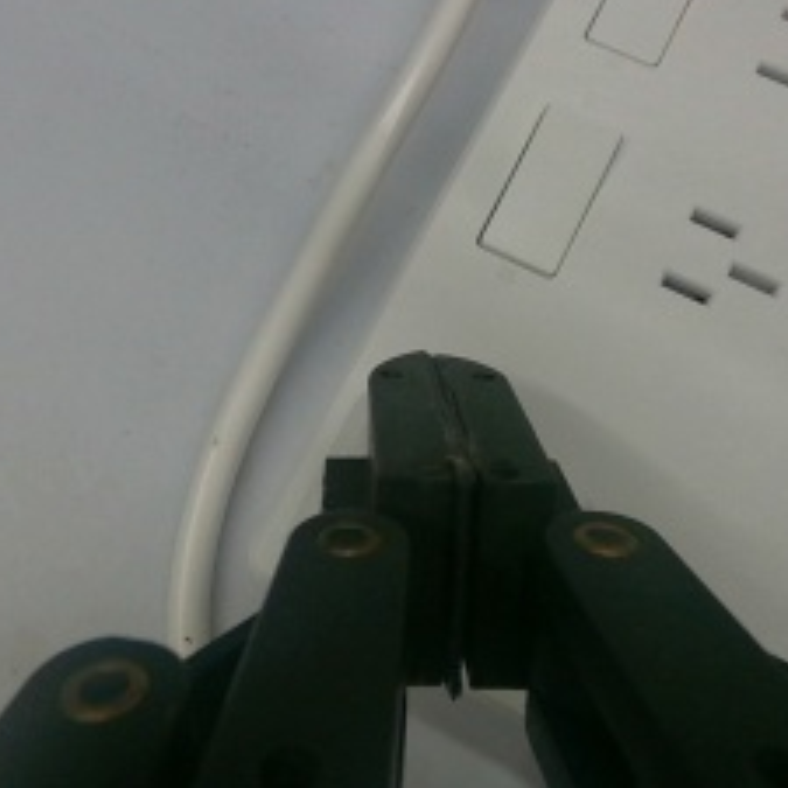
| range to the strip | 12.1 cm |
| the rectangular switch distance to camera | 12.5 cm |
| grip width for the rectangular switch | 1.3 cm |
